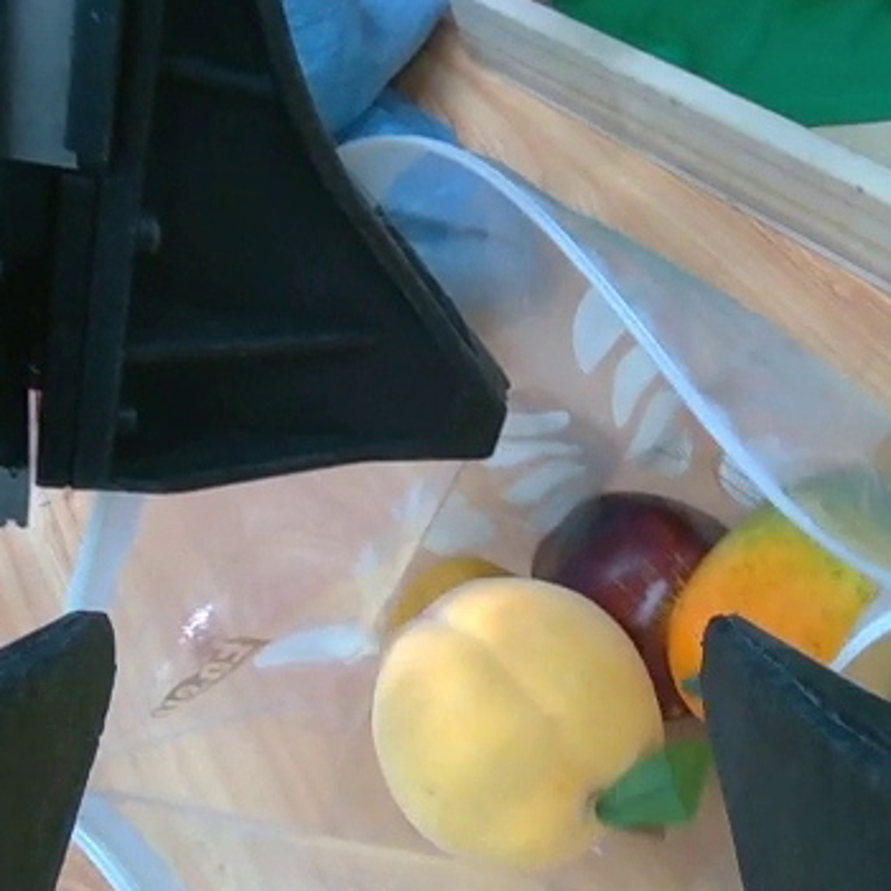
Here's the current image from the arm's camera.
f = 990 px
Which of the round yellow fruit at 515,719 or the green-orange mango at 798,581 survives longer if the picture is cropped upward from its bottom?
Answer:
the green-orange mango
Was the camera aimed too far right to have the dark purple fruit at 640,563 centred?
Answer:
no
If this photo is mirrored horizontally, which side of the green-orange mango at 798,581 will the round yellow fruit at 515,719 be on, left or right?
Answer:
right
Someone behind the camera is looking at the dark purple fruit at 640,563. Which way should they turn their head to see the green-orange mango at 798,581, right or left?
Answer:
right
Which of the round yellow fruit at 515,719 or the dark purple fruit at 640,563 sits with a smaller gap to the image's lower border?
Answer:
the round yellow fruit
